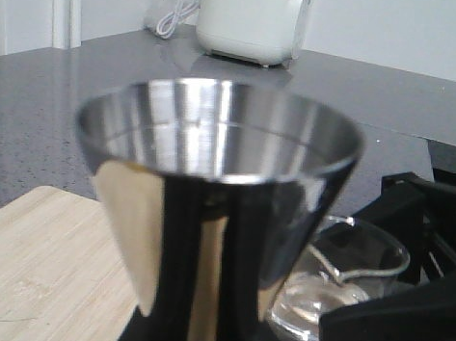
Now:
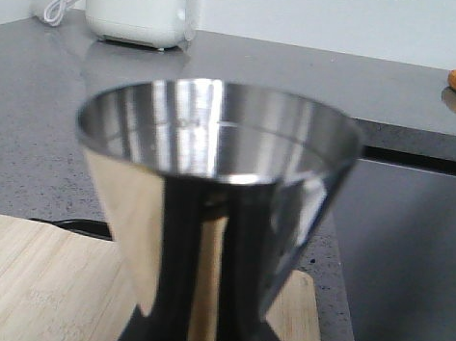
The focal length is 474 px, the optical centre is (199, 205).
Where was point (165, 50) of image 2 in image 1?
[269, 67]
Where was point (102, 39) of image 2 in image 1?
[209, 54]
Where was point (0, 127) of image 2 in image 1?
hidden
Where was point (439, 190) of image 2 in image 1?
out of view
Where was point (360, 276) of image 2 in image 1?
hidden
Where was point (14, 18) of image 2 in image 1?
[129, 30]
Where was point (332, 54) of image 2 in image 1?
[443, 81]
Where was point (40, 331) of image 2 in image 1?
hidden
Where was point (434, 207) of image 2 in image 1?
out of view
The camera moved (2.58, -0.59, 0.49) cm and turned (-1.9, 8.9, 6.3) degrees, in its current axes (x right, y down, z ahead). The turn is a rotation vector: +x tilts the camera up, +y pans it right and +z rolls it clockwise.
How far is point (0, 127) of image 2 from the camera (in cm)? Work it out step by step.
Match in image 1: hidden, so can't triangulate
Depth: about 50.4 cm
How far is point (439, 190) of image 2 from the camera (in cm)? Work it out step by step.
Match in image 1: out of view, so can't triangulate
Depth: about 73.5 cm
